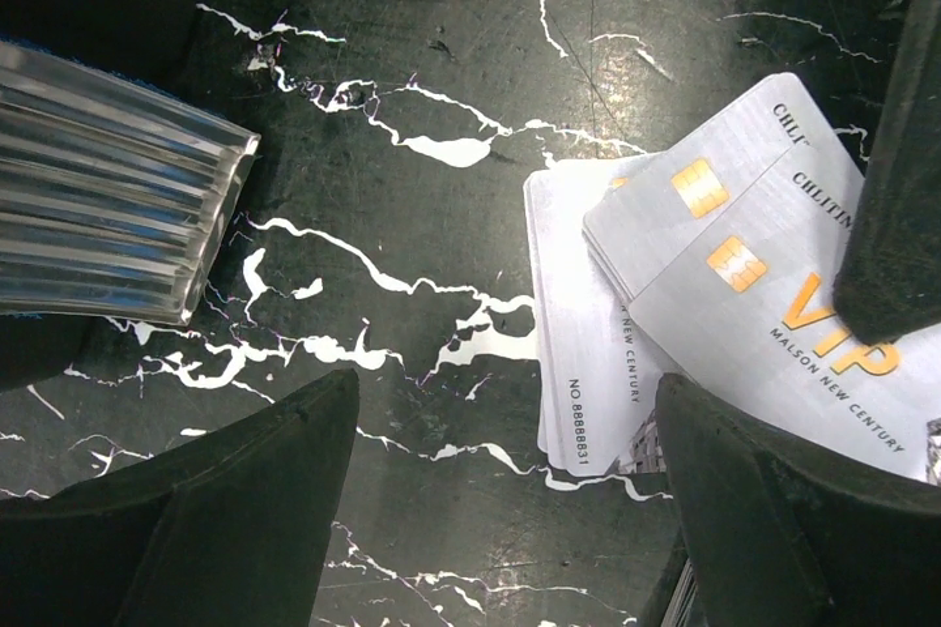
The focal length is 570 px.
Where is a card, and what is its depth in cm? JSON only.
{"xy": [651, 216], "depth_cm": 13.9}
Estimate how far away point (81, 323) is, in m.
0.195
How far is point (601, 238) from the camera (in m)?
0.144
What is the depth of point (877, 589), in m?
0.060
